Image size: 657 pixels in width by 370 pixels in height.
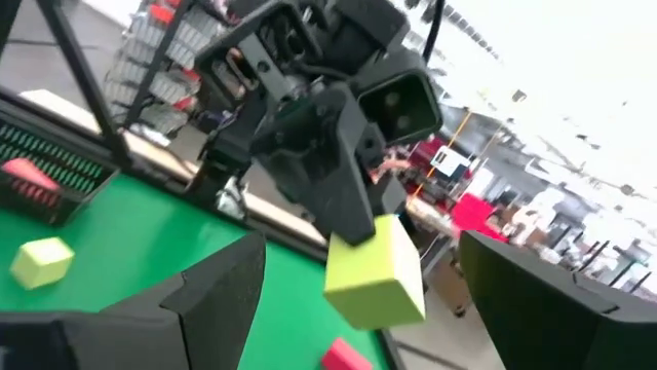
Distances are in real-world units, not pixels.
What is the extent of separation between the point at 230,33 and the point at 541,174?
430.6cm

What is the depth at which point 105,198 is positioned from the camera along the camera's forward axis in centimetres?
46.4

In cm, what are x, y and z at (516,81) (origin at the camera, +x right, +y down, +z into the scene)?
(203.6, -114.9, 361.1)

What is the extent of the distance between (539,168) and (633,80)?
1131 millimetres

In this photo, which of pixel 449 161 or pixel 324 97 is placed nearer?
pixel 324 97

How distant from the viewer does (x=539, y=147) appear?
3.822 m

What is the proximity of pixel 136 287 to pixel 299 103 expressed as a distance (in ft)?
1.057

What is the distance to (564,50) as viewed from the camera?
3.276 m

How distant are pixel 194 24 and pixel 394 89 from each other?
256.3 centimetres

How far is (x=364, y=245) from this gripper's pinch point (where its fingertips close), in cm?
1.2

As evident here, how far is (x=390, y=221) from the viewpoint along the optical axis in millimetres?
127

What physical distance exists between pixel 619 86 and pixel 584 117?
15.27 inches

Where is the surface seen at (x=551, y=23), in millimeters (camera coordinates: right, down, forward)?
(2156, -1595, 3211)

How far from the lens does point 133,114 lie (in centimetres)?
235.6

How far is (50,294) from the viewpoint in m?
0.304

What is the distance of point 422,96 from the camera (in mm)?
209

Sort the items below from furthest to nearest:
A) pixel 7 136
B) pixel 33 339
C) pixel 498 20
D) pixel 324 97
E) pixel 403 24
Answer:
pixel 498 20 → pixel 7 136 → pixel 403 24 → pixel 324 97 → pixel 33 339

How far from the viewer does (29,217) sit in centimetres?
36.1

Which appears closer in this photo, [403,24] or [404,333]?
[403,24]

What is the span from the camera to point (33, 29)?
2.774 meters

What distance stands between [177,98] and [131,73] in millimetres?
334

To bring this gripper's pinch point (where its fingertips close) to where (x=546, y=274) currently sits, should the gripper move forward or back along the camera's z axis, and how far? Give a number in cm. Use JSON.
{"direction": "back", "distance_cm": 3.6}

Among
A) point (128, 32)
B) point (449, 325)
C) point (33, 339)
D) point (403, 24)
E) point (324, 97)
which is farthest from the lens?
point (449, 325)

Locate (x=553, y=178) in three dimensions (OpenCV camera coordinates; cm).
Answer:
(251.4, -9.8, 371.8)

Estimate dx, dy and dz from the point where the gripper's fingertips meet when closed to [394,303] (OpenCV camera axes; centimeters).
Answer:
(1.1, 2.0, 0.2)

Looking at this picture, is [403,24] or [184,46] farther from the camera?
[184,46]

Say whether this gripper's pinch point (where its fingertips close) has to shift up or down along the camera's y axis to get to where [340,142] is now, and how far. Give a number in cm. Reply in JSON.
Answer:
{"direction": "up", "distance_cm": 3.8}
